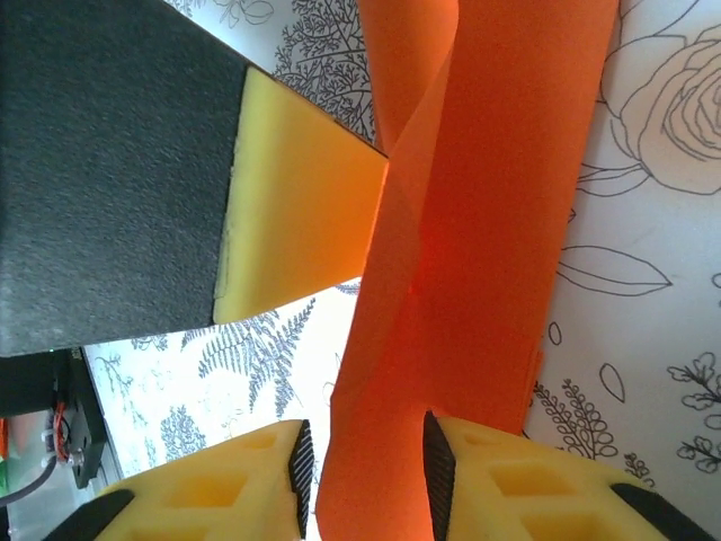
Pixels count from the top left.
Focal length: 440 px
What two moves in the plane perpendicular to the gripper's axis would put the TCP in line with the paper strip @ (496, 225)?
right: 2.6cm, up: 4.1cm
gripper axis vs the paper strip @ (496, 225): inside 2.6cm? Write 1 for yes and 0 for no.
0
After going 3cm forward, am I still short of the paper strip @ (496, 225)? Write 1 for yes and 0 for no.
0
